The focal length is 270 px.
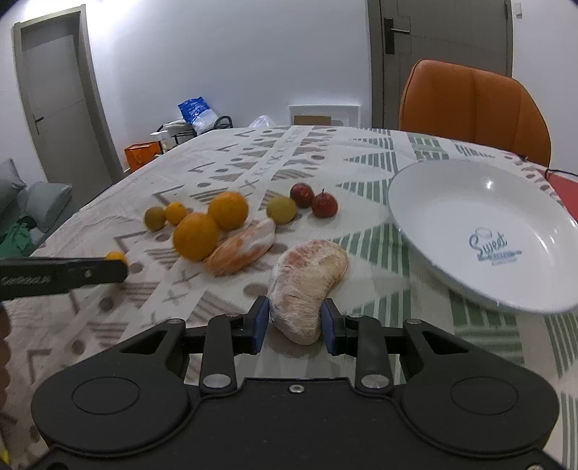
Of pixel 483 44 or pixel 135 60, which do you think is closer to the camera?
pixel 483 44

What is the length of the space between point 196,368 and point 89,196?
111.90 inches

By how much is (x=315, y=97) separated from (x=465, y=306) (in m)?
1.696

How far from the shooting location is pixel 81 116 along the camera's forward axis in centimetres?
177.1

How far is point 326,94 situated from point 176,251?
1.632 metres

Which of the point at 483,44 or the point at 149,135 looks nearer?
the point at 483,44

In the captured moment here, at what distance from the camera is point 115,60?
170.6 centimetres

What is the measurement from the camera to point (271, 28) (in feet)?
4.355

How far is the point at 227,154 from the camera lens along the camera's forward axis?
16.56 inches

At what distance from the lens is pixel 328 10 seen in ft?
3.810

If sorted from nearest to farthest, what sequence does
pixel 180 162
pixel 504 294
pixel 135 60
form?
pixel 504 294, pixel 180 162, pixel 135 60

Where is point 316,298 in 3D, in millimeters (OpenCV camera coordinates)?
(10, 30, 135)

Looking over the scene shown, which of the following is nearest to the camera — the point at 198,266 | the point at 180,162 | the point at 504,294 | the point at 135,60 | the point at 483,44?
the point at 504,294

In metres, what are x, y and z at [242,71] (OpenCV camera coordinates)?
(-0.373, -1.151, 1.576)

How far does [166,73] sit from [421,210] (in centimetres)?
231.6

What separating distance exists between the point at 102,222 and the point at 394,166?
398 millimetres

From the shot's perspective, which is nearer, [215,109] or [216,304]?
[216,304]

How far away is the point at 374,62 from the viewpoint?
1295 millimetres

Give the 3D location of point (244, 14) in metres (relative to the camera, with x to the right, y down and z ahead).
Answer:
(-0.348, -1.481, 1.292)

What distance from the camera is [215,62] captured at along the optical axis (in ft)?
5.159

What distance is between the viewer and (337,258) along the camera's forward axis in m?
0.168

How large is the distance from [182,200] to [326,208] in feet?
0.576

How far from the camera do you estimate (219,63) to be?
61.83 inches
